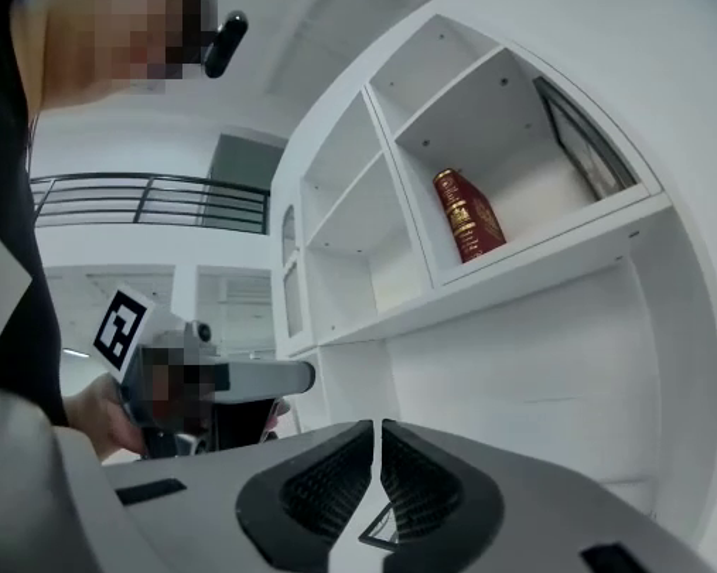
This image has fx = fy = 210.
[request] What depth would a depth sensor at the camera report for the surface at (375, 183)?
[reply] Around 47.0 cm.
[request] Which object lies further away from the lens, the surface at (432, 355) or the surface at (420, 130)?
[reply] The surface at (432, 355).
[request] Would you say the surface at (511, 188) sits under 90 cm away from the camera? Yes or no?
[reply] Yes.
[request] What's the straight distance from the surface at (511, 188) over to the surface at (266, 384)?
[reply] Around 56.0 cm.
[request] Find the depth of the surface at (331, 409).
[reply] Around 52.4 cm.
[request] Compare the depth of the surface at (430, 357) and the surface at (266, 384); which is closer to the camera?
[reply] The surface at (266, 384).
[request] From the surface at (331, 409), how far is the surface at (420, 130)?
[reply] Around 67.5 cm.
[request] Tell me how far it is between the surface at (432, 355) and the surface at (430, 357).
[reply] Around 0.7 cm.
